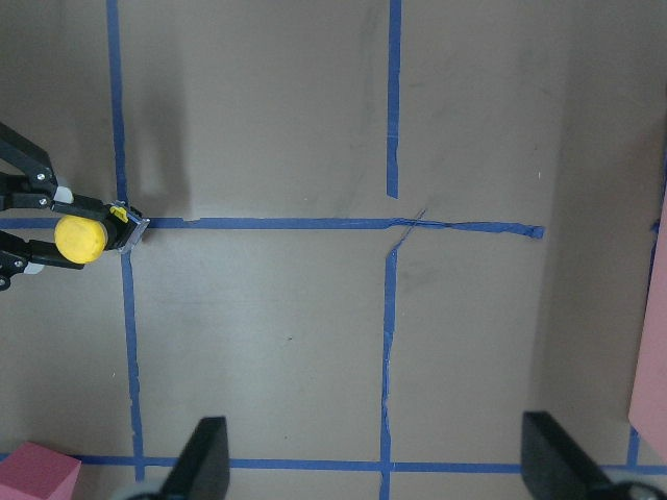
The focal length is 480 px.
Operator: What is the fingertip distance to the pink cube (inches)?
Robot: 16.7
